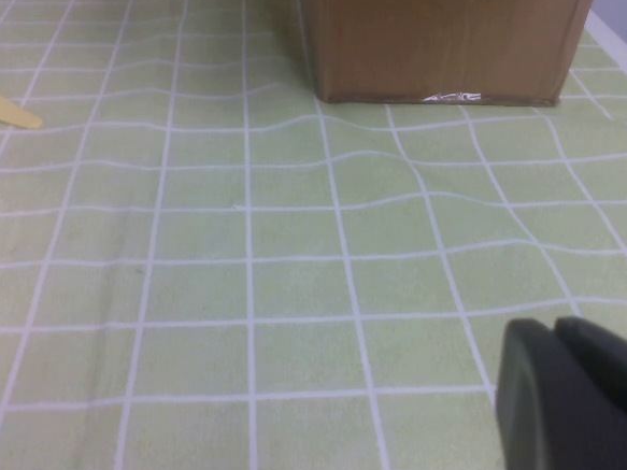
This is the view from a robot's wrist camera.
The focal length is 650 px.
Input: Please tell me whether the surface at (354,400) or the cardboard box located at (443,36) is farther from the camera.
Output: cardboard box located at (443,36)
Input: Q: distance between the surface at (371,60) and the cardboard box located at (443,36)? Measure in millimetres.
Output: 46
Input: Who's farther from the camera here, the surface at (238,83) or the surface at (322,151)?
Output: surface at (238,83)
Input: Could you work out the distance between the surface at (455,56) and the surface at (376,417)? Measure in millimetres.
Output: 257
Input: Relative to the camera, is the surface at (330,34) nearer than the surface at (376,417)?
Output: no
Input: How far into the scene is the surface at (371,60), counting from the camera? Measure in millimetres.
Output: 419
